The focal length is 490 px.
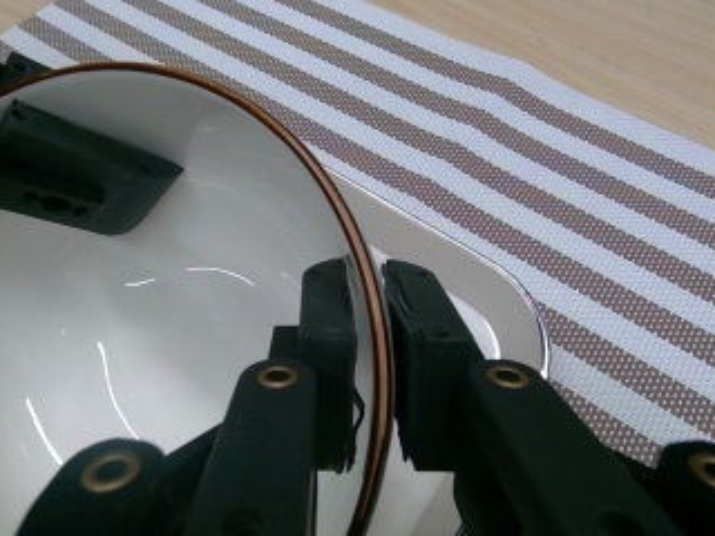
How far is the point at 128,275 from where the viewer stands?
132 mm

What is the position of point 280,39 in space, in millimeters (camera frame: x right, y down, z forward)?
(-38, -113, 237)

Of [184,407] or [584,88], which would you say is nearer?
[184,407]

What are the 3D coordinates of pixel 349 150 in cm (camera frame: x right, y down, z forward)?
(-0.4, -4.9, 20.5)

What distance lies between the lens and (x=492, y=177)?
202 millimetres

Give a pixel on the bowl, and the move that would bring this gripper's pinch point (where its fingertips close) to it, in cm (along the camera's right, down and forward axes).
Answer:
(77, 336), offset (-8.1, 1.3, 2.0)

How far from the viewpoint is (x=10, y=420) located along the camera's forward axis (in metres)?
0.12

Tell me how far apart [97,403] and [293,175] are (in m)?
0.10

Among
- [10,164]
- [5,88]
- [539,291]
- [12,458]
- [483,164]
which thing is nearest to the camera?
[10,164]

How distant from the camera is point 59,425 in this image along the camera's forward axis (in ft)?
0.43

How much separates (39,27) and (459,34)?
0.21 meters

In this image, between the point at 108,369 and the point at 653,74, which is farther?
the point at 653,74

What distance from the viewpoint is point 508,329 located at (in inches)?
6.31

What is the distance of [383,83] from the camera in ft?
0.74

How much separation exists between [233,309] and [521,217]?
0.12 meters

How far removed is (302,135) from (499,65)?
0.10 m

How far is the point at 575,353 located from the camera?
16.7 cm

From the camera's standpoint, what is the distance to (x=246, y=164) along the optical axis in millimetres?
97
